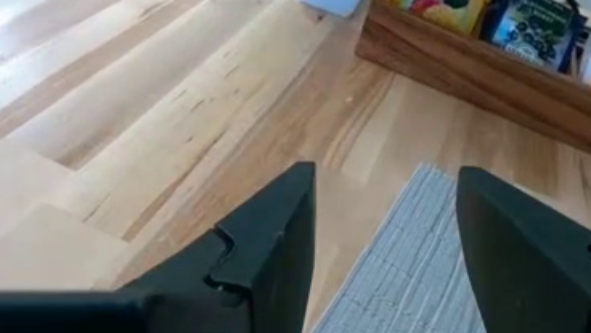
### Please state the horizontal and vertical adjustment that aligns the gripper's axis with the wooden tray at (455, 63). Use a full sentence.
Shift 0.068m right and 0.053m down.

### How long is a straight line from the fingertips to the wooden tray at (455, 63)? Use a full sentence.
The wooden tray lies roughly 0.297m from the fingertips.

